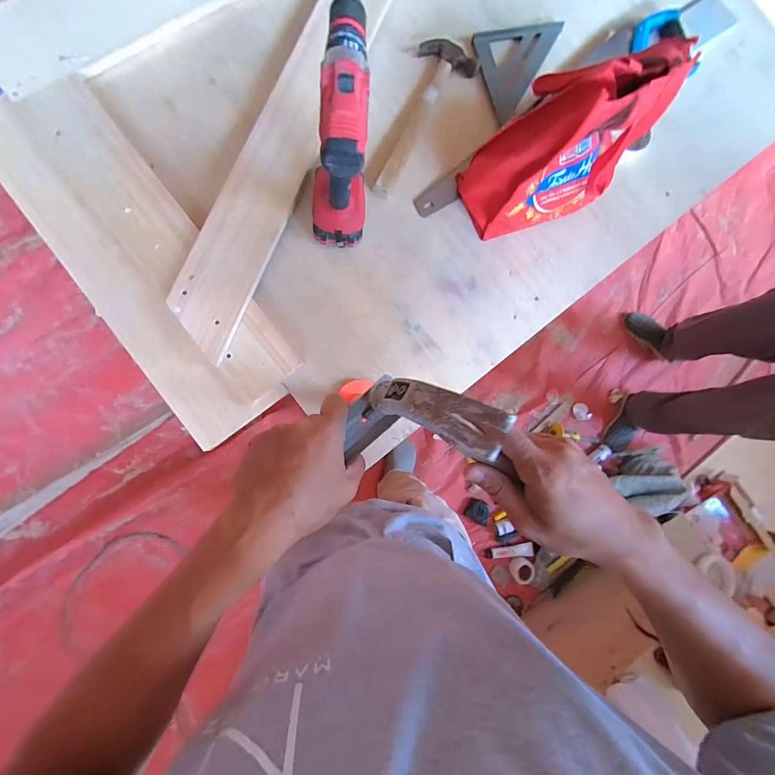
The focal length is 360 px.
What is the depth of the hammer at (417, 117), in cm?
60.6
